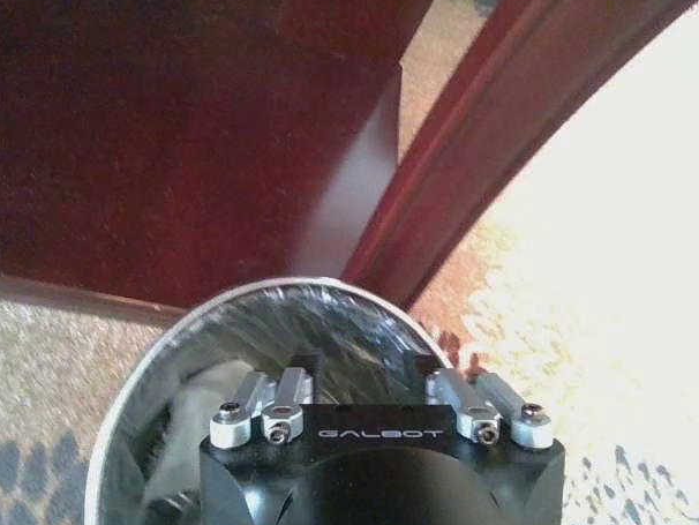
closest to lens, the surface at (8,406) or the surface at (647,487): The surface at (8,406)
closest to lens, the surface at (30,400) or the surface at (327,290): The surface at (327,290)
closest to lens, the surface at (653,175) or the surface at (174,365): The surface at (174,365)
the surface at (51,99) observed depth: 49 centimetres
the surface at (653,175) to the surface at (174,365) straight line: 100 centimetres
direct distance the surface at (327,290)–the surface at (8,406): 36 centimetres
